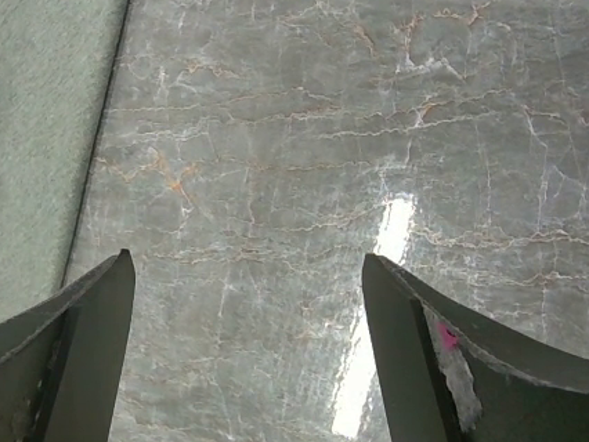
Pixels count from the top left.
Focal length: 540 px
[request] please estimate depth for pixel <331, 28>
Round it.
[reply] 0.31m
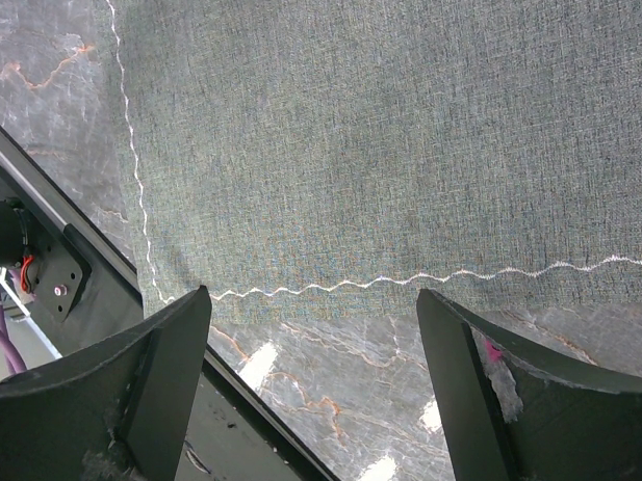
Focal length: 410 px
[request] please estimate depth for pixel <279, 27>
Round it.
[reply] 0.25m
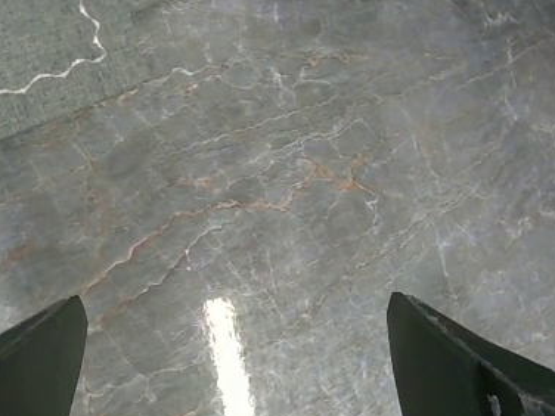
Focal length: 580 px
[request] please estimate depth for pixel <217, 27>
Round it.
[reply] 0.35m
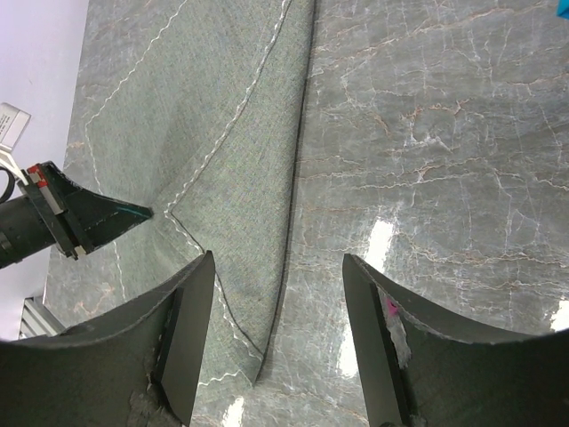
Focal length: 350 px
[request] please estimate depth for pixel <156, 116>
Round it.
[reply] 0.48m
